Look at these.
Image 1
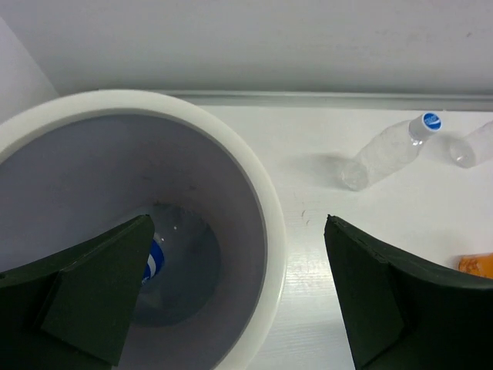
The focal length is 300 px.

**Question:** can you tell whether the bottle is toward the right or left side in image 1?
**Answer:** Right

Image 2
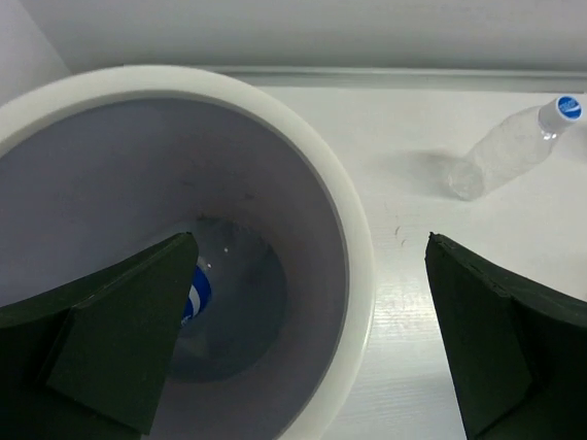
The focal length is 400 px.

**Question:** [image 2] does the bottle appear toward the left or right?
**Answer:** Right

